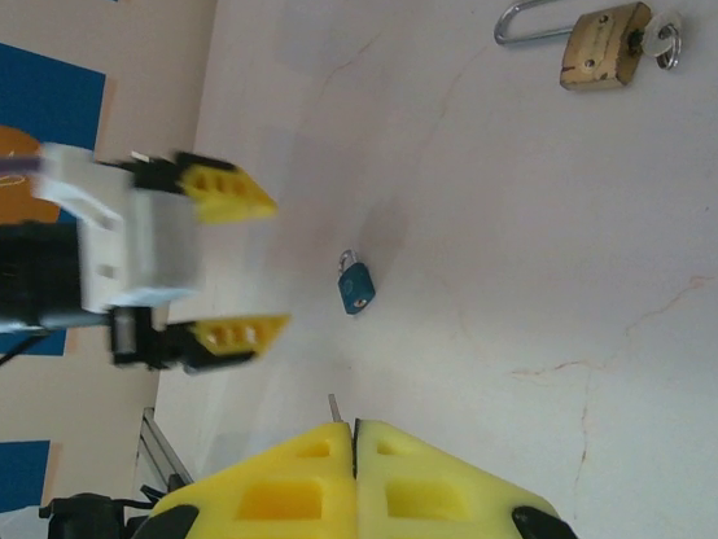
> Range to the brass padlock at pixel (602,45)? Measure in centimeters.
It's roughly 19.6 cm from the lens.
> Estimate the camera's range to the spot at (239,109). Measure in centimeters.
It's 59.6 cm away.
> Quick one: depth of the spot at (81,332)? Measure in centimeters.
72.7 cm from the camera.
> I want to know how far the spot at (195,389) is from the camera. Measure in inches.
It's about 23.5 in away.
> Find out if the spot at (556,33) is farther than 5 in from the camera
yes
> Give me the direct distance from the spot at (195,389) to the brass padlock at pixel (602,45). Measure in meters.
Straight line: 0.544 m.
